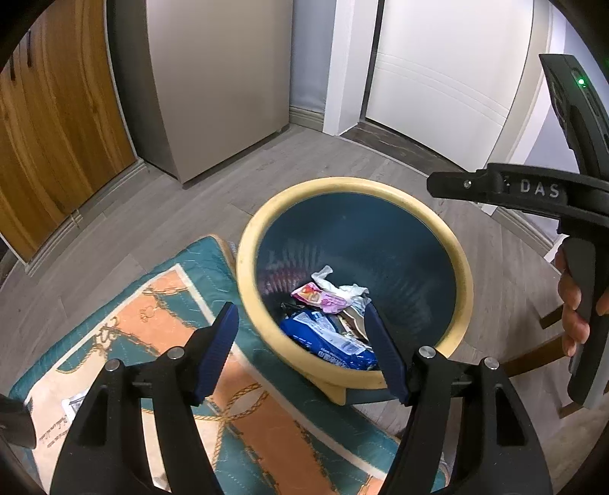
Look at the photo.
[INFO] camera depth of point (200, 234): 58.2 cm
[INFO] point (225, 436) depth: 14.7 cm
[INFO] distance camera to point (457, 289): 22.2 cm
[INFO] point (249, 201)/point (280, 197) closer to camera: Point (280, 197)
